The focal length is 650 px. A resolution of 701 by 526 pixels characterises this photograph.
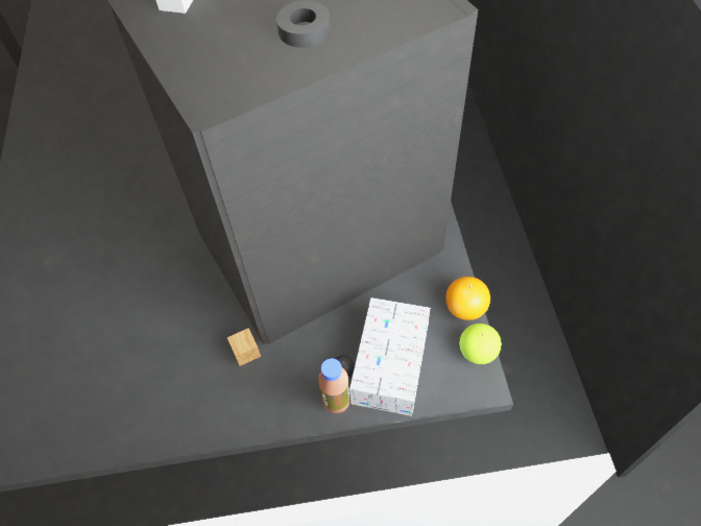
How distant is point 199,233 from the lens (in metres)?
1.251

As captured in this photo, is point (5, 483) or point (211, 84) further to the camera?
point (5, 483)

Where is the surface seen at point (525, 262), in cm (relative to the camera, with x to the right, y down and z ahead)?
(51.2, -0.1, 191.4)

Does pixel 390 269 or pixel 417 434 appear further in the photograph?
pixel 417 434

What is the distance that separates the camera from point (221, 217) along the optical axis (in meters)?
0.822

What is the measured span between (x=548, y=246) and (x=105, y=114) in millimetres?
1182

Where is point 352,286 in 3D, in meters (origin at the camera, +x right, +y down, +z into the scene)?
(0.003, 0.041, 1.130)

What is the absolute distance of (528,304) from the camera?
183.8 centimetres

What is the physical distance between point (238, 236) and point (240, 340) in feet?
0.924

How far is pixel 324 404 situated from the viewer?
3.413 ft

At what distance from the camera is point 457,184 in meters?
2.087

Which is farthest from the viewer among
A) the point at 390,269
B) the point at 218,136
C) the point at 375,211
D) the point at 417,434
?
the point at 417,434

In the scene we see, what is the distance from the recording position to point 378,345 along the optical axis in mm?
1044

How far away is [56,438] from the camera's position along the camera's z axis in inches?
41.17

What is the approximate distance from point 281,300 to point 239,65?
15.96 inches

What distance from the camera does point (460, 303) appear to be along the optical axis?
3.572 ft

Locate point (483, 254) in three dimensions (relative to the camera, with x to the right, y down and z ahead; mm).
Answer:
(395, -26, 1936)

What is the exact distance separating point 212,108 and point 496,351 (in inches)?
23.64

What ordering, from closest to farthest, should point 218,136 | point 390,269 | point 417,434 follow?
point 218,136
point 390,269
point 417,434

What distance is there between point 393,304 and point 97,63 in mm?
991

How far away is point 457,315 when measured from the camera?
110.7cm

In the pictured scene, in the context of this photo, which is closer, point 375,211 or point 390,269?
point 375,211

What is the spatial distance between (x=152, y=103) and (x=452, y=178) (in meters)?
0.472
